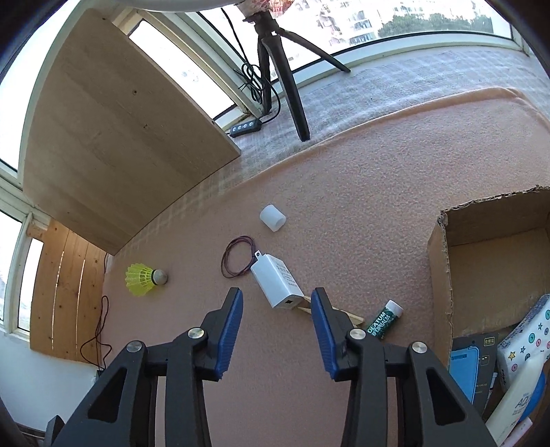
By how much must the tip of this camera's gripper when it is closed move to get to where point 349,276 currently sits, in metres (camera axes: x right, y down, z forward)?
(0.066, -0.003, 0.052)

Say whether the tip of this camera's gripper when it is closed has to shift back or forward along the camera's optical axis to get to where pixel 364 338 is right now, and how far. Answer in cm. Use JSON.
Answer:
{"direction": "back", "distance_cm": 5.7}

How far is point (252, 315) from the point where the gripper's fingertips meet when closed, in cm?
10.4

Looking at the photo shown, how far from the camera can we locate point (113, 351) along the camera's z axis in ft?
1.261

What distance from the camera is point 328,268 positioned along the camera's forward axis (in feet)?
0.640

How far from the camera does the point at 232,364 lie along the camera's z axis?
21.0 cm

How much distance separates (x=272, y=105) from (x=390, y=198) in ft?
0.957

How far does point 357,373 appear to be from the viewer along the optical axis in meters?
0.058

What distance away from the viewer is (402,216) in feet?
0.564

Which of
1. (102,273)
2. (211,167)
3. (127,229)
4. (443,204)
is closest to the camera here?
(443,204)

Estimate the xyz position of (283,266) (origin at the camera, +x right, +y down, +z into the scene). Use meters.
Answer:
(0.007, 0.027, 0.206)

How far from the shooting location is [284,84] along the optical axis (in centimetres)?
22.3

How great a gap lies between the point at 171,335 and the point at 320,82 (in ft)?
1.646

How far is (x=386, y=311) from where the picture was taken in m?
0.143

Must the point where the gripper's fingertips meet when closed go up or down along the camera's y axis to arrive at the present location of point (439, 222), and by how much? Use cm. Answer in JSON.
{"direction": "up", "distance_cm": 4.6}

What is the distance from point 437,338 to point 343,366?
107 mm

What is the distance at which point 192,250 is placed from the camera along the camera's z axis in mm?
312

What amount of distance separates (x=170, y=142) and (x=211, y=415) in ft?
1.346

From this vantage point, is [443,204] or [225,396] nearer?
[443,204]

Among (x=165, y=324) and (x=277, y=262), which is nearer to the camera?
(x=277, y=262)

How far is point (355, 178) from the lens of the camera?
210 millimetres

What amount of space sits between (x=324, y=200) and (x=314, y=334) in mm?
136

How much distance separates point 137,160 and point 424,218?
431mm

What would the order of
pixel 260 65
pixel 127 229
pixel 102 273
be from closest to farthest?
pixel 260 65 → pixel 127 229 → pixel 102 273

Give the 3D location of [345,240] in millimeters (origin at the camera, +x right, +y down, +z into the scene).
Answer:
(66, 1, 195)

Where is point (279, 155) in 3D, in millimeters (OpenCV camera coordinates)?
(6, -118, 285)

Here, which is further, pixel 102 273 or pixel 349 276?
pixel 102 273
